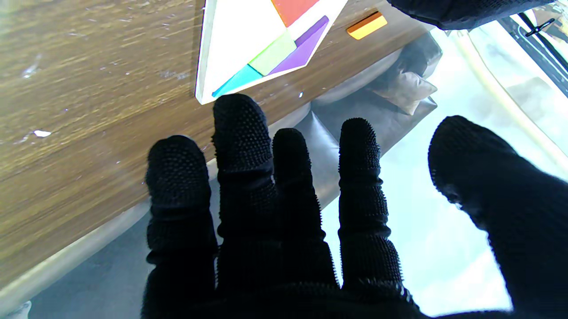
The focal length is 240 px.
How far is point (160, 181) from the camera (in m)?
0.071
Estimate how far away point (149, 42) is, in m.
0.163
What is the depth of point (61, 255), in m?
0.367
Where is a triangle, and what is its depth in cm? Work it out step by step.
Position in the image: (296, 60)
Edges: (287, 69), (328, 18)
Apparent size = √((328 − 287)² + (69 − 18)²) = 65 px
True size ≈ 7.5 cm
Depth = focal length × true size / apparent size = 240 × 7.5 / 65 = 27.7 cm
